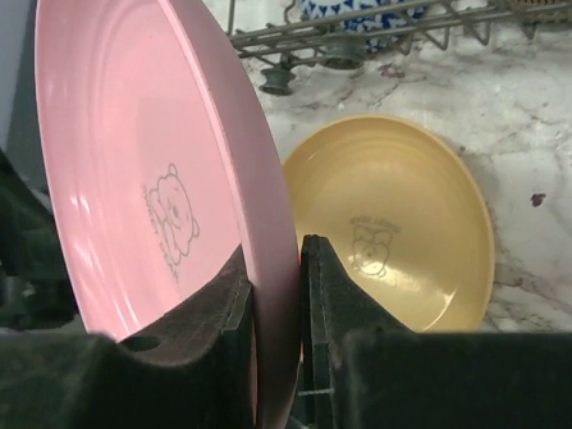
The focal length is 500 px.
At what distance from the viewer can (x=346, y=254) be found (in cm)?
39.9

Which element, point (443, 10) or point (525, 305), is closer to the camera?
point (525, 305)

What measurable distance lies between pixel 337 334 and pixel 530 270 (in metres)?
0.278

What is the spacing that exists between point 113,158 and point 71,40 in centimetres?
5.5

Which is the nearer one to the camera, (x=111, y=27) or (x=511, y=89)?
(x=111, y=27)

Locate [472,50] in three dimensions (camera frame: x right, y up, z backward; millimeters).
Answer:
(131, 115, -339)

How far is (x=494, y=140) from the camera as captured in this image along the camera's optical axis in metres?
0.329

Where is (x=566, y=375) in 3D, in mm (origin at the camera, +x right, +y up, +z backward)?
(18, -10, -32)

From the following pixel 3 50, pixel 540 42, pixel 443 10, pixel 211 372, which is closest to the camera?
pixel 211 372

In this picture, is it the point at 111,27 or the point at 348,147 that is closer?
the point at 111,27

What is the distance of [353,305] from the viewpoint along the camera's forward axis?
0.094 meters

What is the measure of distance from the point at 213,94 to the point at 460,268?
0.273 metres

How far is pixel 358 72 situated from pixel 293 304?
0.320 metres

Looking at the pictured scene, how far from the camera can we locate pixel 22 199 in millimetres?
286

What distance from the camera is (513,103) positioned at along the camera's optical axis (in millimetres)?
320

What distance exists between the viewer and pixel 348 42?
305mm

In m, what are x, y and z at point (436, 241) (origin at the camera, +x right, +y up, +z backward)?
(0.106, -0.019, -0.349)

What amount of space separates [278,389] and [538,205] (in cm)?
25.8

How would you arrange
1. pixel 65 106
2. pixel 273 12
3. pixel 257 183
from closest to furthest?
pixel 257 183, pixel 65 106, pixel 273 12

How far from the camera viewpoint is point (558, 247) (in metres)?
0.303

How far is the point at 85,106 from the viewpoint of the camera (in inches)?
9.27

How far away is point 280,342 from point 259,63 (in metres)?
0.397

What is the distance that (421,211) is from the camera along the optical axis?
0.357m
